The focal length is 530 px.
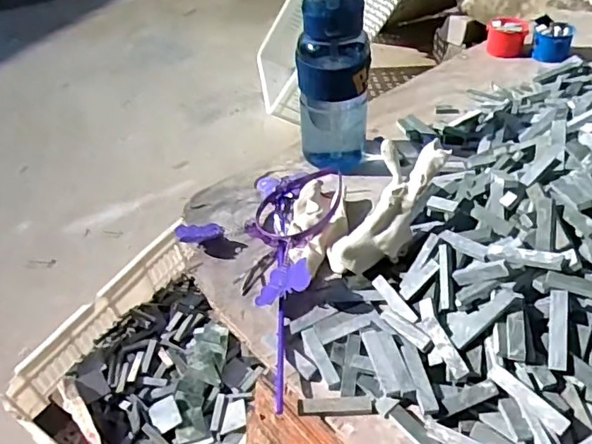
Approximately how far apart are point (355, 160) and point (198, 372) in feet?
1.462

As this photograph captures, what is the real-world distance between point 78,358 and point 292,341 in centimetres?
51.1

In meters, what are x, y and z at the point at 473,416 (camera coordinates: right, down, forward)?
(0.142, 0.155, 0.424)

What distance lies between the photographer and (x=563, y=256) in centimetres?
43.5

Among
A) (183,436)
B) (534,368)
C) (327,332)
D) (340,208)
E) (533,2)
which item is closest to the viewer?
(534,368)

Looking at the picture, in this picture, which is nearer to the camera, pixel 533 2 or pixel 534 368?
pixel 534 368

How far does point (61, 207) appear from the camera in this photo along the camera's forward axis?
42.76 inches

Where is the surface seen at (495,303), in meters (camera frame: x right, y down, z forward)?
(0.167, 0.068, 0.444)

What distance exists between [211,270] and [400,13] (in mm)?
1294

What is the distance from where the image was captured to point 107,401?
2.721 feet

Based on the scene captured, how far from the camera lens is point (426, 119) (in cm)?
74.5

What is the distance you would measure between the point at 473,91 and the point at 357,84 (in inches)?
10.71

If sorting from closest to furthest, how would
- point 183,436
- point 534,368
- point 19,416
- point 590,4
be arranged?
point 534,368 < point 19,416 < point 183,436 < point 590,4

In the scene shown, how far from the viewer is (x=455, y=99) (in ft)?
2.508

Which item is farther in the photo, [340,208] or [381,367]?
[340,208]

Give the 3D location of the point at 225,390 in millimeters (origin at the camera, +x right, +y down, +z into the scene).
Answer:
(-116, 278, 876)

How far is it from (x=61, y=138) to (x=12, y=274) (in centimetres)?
37.0

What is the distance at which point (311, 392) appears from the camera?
46.5 centimetres

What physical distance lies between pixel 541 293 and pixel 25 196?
0.953 meters

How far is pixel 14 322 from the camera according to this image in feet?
3.050

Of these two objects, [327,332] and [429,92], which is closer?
[327,332]

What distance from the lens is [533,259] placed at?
0.449 meters

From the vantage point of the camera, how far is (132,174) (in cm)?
125.8
